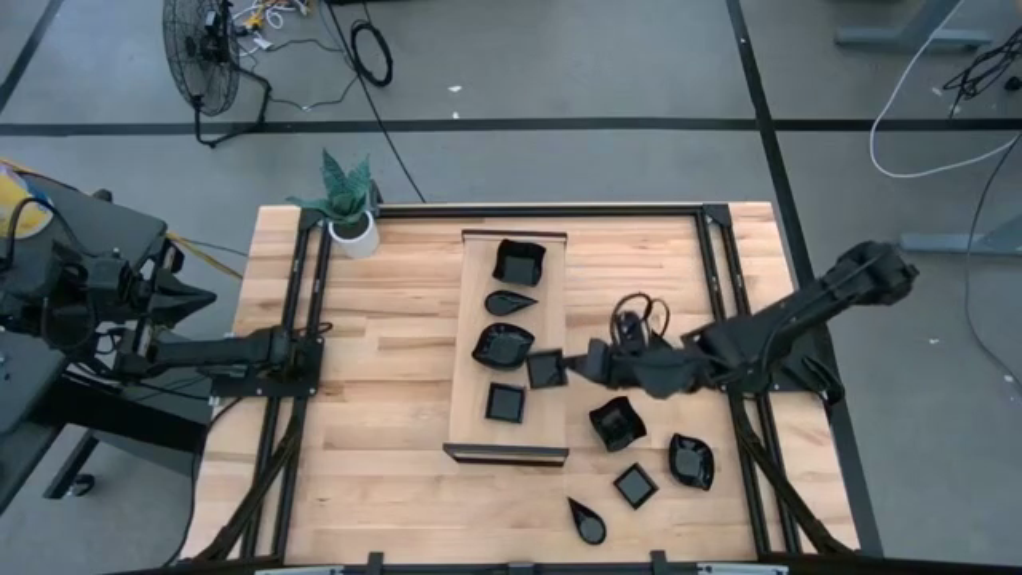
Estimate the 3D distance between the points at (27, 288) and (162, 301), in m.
0.135
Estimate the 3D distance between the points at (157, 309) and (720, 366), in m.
0.758
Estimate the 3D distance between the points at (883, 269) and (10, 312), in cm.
117.0
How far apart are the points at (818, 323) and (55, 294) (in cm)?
107.0
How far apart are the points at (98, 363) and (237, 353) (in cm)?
21.5
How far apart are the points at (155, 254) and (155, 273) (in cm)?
2.8
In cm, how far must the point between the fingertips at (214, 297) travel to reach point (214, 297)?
0.2
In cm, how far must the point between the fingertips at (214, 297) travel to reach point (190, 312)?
3.9
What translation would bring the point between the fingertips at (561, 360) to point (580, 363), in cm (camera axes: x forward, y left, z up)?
-3.0, -2.6, -0.1
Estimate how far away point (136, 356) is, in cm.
65.1
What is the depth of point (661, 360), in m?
0.642
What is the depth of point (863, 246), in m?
0.701
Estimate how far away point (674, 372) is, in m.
0.635
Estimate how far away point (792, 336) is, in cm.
84.5
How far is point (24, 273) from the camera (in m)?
0.609
